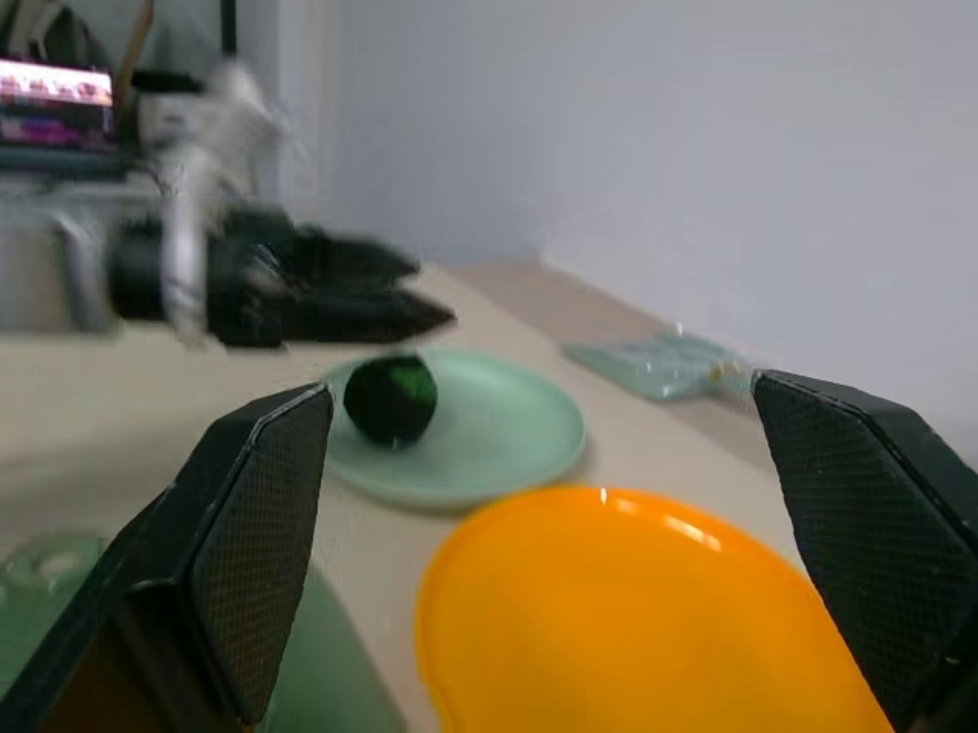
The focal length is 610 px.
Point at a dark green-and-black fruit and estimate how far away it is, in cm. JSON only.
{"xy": [393, 397], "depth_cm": 38.1}
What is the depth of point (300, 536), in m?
0.083
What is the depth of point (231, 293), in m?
0.256
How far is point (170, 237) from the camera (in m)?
0.255
